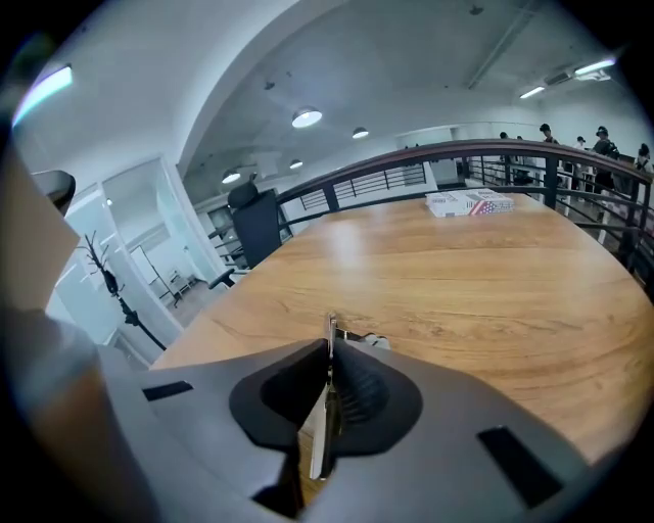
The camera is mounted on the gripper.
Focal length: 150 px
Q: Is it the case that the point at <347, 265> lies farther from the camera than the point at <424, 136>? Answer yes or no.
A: No.
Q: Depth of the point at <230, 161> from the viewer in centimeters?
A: 454
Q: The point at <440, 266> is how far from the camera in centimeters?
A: 23
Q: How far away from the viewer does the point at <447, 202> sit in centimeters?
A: 38
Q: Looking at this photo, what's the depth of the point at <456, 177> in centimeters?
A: 573
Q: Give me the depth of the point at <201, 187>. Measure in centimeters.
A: 419
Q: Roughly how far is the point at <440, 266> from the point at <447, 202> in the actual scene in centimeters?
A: 28
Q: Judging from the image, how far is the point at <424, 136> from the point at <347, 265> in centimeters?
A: 862
